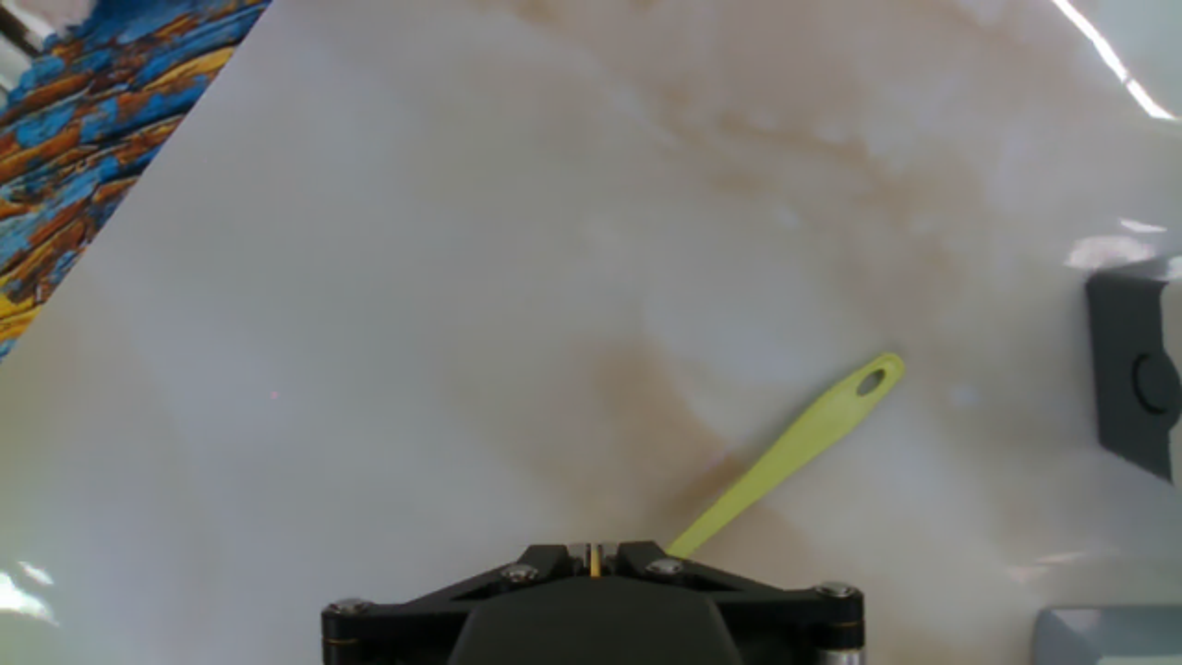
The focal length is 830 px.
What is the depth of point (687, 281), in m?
0.321
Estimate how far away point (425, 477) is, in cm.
33.0
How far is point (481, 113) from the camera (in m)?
0.308
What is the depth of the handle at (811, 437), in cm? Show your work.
Actual size ~ 10.1 cm
Edge pixels: (714, 535), (894, 355)
Apparent size = sqrt((894 - 714)**2 + (535 - 355)**2) = 255 px
Distance = focal length * actual size / apparent size = 830 * 10.1 / 255 = 32.9 cm
